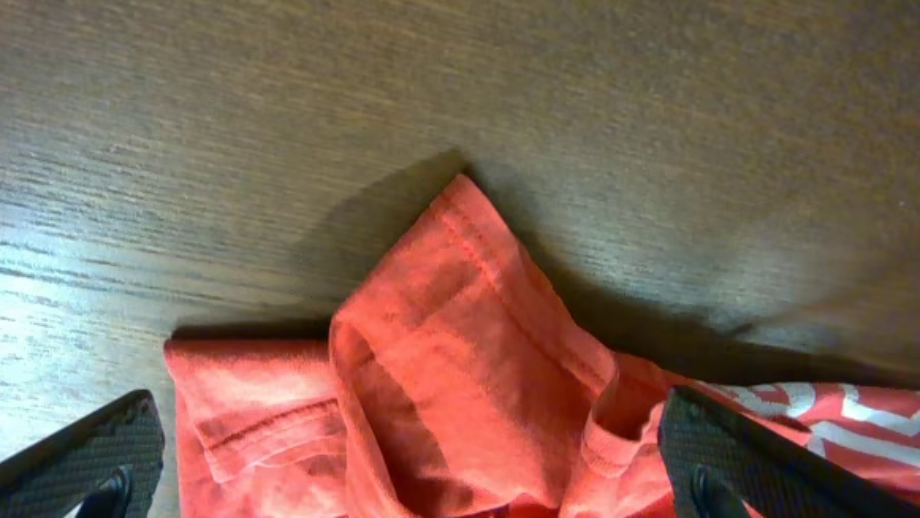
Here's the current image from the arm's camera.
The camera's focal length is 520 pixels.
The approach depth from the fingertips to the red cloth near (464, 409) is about two inches.
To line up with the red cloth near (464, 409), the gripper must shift right.
